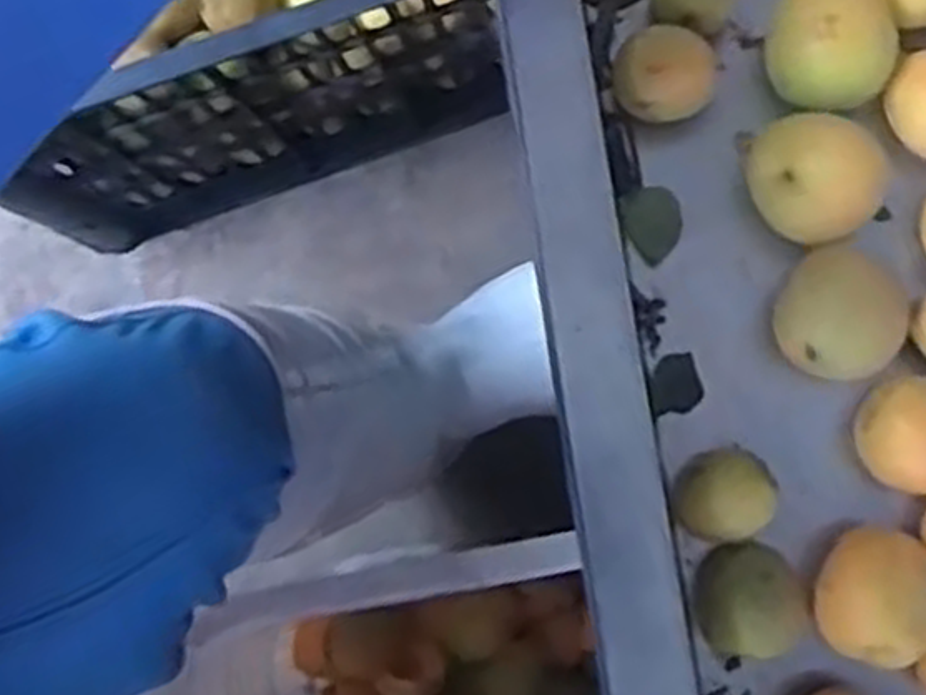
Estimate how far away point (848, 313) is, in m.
0.40
